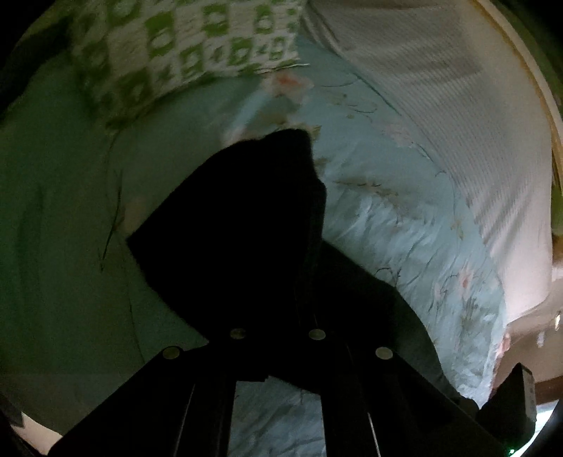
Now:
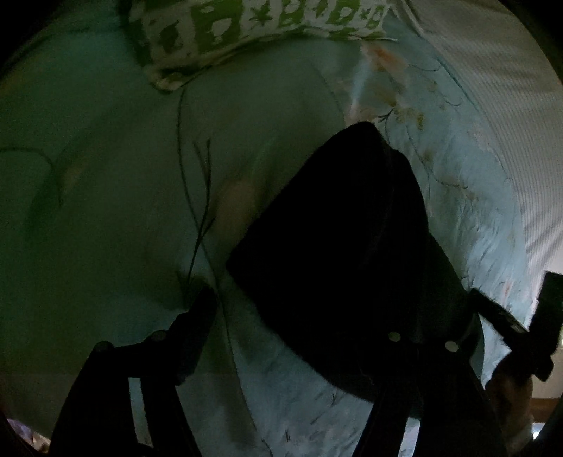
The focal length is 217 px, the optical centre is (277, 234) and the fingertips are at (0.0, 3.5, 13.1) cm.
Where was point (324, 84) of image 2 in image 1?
[209, 119]
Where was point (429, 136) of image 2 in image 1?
[326, 144]
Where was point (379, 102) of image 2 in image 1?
[265, 123]
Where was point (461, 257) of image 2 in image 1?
[372, 250]
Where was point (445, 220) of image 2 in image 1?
[340, 216]
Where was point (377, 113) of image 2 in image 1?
[259, 134]
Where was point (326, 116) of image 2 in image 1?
[203, 145]
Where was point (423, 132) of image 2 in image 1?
[318, 141]
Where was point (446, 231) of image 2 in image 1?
[342, 227]
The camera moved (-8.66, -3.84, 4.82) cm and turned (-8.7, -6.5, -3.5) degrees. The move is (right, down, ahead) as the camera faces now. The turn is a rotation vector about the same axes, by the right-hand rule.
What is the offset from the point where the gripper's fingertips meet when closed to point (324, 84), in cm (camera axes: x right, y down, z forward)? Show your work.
Match in image 1: (209, 119)
Lens distortion: too large to triangulate
Depth by eye ≈ 15.6 cm
Right of the camera ≈ 4.2 cm
Down from the camera ≈ -13.4 cm
Offset = (right, down, depth) - fingertips = (4.2, -13.4, 15.6) - (0.0, 3.5, 13.1) = (4.2, -16.9, 2.5) cm
If I closed now, would that point be between the fingertips? no
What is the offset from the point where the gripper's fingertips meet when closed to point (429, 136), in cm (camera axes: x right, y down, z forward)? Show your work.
Match in image 1: (326, 144)
Lens distortion: too large to triangulate
Depth by eye ≈ 20.2 cm
Right of the camera ≈ 19.1 cm
Down from the camera ≈ -12.4 cm
Offset = (right, down, depth) - fingertips = (19.1, -12.4, 20.2) - (0.0, 3.5, 13.1) = (19.1, -15.9, 7.1) cm
If I closed now, would that point be between the fingertips? no
